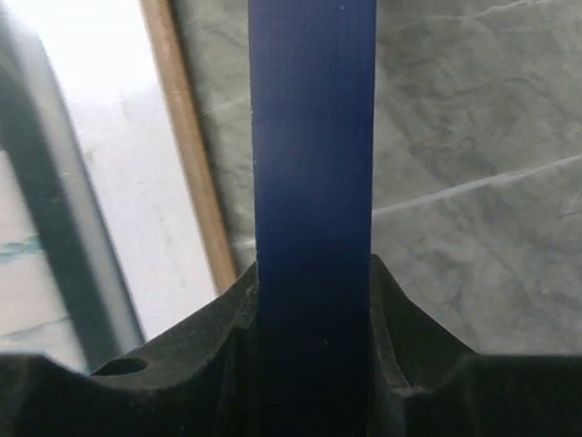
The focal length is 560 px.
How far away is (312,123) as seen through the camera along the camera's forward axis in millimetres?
90

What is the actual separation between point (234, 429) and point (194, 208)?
85 mm

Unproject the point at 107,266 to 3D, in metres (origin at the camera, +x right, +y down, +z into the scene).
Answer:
(-0.054, 0.014, 0.170)

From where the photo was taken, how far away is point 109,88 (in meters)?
0.146

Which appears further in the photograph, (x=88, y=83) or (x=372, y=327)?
(x=88, y=83)

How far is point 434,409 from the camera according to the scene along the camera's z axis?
0.139 feet

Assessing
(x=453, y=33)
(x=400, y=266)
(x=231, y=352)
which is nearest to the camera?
(x=231, y=352)

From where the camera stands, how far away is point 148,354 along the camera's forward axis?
84mm

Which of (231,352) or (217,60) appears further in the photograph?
(217,60)

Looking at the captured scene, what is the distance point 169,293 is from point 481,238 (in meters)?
0.096

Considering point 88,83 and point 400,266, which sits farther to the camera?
point 400,266

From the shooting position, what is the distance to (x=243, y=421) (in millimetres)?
92

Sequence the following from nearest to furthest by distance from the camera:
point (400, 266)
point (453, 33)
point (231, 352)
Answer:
point (231, 352), point (453, 33), point (400, 266)

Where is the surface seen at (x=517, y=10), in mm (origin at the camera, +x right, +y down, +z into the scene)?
(57, -52, 133)

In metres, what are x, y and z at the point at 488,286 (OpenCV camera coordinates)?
(0.062, 0.021, 0.169)

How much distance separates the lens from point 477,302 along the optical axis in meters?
0.172

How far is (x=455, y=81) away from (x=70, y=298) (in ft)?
0.426

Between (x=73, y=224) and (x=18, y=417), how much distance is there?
0.136 meters

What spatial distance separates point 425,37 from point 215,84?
5.6cm

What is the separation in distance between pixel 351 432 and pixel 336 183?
0.048 metres

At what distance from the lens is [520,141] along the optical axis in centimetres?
14.7

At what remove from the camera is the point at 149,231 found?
0.537 ft

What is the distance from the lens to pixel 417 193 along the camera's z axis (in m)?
0.157
